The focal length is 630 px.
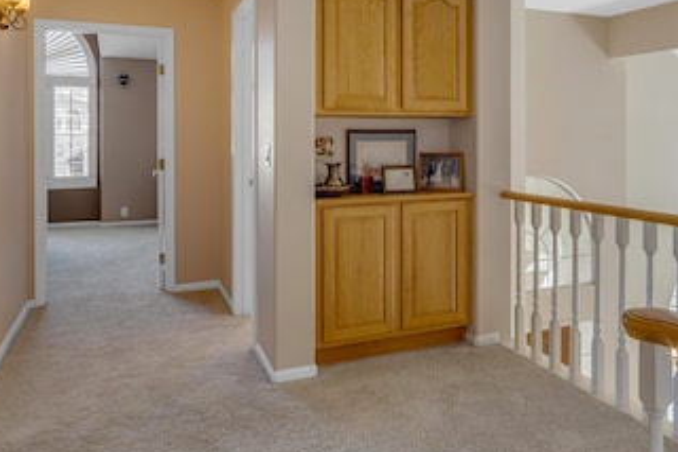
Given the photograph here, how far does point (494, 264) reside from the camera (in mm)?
3626

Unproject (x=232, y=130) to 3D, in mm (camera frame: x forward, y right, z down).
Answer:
(4487, -717, -684)

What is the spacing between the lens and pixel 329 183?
3.46 m

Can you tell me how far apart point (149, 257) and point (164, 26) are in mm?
2668

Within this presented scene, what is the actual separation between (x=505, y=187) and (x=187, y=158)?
258cm

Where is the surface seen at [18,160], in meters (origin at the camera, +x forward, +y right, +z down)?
(4.45, -2.04, -0.47)

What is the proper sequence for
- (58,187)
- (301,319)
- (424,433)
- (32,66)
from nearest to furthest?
(424,433), (301,319), (32,66), (58,187)

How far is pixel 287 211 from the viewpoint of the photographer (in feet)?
10.6

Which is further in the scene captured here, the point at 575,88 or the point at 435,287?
the point at 575,88

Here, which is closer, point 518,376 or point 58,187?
point 518,376

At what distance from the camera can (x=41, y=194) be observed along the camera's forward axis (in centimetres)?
487

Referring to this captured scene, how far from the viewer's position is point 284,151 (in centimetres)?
319

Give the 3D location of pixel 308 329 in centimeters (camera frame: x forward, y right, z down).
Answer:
(336, -13, 51)

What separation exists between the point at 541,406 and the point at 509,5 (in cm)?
219

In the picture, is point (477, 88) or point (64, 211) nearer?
point (477, 88)

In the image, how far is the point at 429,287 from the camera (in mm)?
3567

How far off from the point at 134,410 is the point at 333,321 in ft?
3.18

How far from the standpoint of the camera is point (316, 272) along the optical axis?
3.36 m

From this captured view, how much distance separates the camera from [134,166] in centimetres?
926

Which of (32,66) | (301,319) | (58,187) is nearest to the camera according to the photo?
(301,319)

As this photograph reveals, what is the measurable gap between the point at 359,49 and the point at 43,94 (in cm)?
263

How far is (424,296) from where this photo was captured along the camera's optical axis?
11.7ft

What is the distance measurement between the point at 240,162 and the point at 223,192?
0.69m
